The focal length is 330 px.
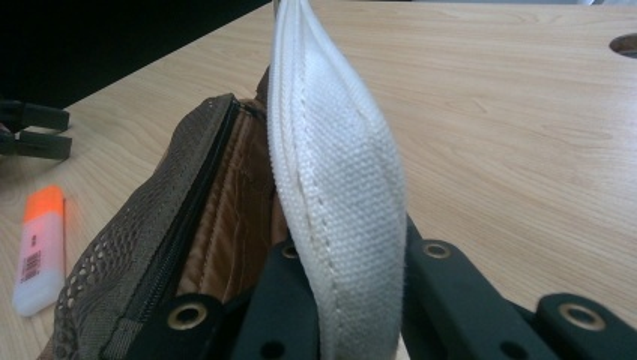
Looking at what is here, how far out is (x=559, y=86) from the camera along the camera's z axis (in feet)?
0.801

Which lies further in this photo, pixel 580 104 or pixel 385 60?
pixel 385 60

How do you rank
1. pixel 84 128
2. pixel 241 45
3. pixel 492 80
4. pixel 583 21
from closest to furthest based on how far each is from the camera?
1. pixel 492 80
2. pixel 583 21
3. pixel 84 128
4. pixel 241 45

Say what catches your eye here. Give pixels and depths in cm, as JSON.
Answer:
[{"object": "highlighter", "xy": [38, 251], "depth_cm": 21.5}]

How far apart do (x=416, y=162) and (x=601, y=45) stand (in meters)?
0.206

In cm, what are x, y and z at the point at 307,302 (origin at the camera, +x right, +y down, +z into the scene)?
(-0.2, 2.3, 6.1)

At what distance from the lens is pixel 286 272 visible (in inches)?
2.75

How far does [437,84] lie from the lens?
282mm

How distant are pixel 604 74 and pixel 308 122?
0.944 feet

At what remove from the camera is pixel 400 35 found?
0.377 m

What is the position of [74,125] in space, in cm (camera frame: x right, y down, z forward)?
(-30.0, -6.7, 39.9)

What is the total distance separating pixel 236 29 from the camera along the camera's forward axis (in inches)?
21.26

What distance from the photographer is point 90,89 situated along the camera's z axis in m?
0.495

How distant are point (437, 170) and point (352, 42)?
0.799 ft

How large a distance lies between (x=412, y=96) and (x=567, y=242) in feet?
0.532

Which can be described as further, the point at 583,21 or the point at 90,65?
the point at 90,65

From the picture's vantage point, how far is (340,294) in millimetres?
63

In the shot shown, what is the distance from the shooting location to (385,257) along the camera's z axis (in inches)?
2.61
